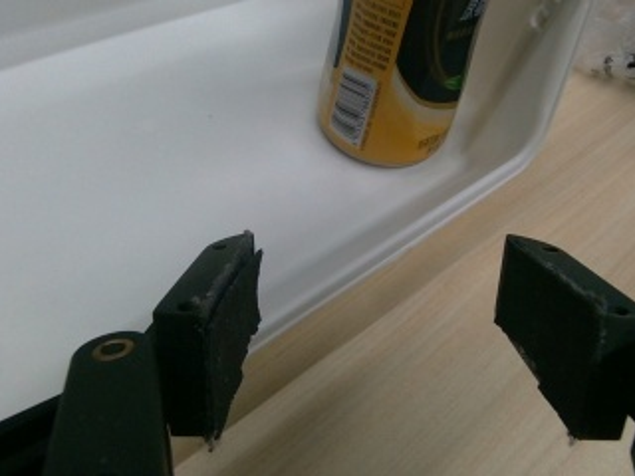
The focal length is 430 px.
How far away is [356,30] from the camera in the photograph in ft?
0.504

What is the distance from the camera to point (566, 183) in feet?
0.629

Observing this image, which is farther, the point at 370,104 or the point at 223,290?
the point at 370,104

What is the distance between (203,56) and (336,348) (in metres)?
0.162

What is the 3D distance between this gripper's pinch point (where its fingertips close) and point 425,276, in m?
0.058

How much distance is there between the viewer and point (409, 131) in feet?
0.564

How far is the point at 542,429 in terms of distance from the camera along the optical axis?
13.7 cm

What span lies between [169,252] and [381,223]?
83 millimetres

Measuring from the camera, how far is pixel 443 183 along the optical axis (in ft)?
0.607

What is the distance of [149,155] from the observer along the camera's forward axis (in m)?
0.186

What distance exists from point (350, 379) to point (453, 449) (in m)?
0.039

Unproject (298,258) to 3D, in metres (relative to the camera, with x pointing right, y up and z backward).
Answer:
(-0.007, -0.008, -0.165)

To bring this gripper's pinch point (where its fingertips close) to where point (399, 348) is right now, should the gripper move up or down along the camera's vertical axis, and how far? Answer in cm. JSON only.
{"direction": "down", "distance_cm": 3.1}

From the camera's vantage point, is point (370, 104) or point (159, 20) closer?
point (370, 104)

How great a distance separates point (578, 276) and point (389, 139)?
0.360 feet

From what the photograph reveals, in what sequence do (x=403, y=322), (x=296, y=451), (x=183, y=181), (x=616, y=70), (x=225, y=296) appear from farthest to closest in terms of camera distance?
(x=616, y=70), (x=183, y=181), (x=403, y=322), (x=296, y=451), (x=225, y=296)

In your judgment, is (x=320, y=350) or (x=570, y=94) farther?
(x=570, y=94)

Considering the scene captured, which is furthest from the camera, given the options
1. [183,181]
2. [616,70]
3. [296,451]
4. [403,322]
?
[616,70]

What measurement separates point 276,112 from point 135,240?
0.086 meters

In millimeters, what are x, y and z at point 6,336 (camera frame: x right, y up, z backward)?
(-101, -32, -145)

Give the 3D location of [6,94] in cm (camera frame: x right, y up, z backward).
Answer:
(-13.9, 6.5, -20.0)

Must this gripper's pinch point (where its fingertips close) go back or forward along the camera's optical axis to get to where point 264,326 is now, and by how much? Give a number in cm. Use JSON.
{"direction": "forward", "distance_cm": 2.3}

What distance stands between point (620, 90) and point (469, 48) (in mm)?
138

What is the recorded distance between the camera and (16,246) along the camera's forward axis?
0.162 meters

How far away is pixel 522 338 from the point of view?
3.56 inches

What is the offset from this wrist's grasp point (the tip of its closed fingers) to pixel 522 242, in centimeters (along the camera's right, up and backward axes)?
(2.9, 0.6, 2.1)

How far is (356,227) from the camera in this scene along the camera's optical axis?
0.568ft
